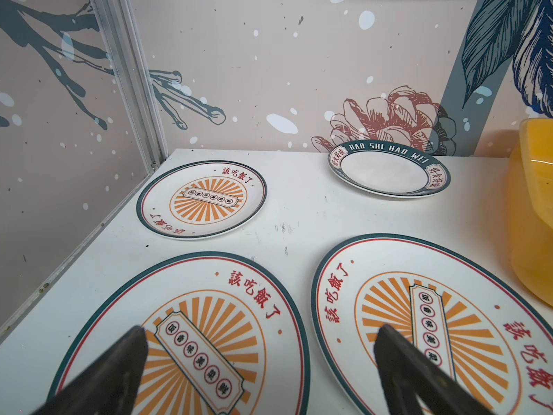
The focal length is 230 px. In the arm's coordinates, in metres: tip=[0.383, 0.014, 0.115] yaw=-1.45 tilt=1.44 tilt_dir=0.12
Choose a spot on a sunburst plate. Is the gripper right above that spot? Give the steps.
Sunburst plate: pixel (187, 340)
Going straight down, the gripper lands: below the picture
Error right in the picture ≈ -0.060 m
Error up in the picture ≈ 0.051 m
Picture right, in the arm's axes = (cos(yaw), sin(yaw)) = (cos(-1.45), sin(-1.45)) = (0.121, -0.993)
Picture up, in the arm's axes = (-sin(yaw), cos(yaw)) = (0.993, 0.121)
Move = error right × picture right + error up × picture up = -0.060 × (0.121, -0.993) + 0.051 × (0.993, 0.121) = (0.043, 0.066) m
New position = tip + move = (0.383, 0.014) + (0.043, 0.066) = (0.426, 0.080) m
Length of the move = √(0.043² + 0.066²) = 0.079 m
Lined up (within 0.02 m)? 0.079 ≥ 0.02, so no
